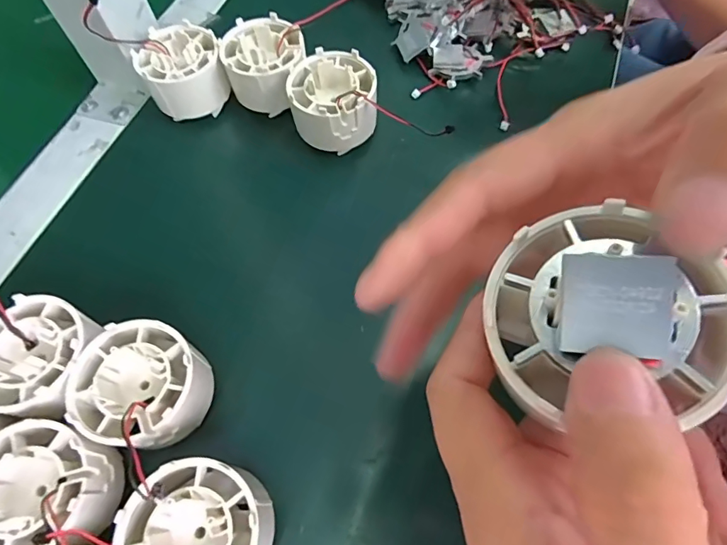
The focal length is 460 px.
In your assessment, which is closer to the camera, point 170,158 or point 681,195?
point 681,195

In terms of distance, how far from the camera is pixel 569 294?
96mm

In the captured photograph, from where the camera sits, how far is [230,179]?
0.302m

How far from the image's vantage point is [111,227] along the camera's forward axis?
0.918 ft

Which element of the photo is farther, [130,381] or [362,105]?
[362,105]

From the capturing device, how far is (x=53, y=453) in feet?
0.618

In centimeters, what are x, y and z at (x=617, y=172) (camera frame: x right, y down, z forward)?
(6.8, -2.7, 12.2)

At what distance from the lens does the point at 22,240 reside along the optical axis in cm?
27.6

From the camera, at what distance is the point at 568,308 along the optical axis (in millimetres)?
95

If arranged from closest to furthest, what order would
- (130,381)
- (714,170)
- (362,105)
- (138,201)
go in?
(714,170)
(130,381)
(362,105)
(138,201)

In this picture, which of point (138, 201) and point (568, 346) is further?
point (138, 201)

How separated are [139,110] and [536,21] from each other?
28.5cm

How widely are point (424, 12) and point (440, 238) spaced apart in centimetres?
26.3

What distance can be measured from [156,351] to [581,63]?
0.324 meters

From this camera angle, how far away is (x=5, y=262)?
265 mm

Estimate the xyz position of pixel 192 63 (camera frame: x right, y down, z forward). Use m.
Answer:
(-0.105, -0.128, 0.287)

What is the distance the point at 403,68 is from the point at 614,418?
300 mm

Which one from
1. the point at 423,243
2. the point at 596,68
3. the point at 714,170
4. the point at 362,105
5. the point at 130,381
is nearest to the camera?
the point at 714,170

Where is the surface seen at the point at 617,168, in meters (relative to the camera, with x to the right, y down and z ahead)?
(0.068, -0.028, 0.122)

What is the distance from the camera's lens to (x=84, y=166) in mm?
301

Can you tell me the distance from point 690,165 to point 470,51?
265mm

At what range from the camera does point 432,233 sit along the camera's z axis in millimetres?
120

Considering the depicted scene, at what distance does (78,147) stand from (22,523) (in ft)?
0.751
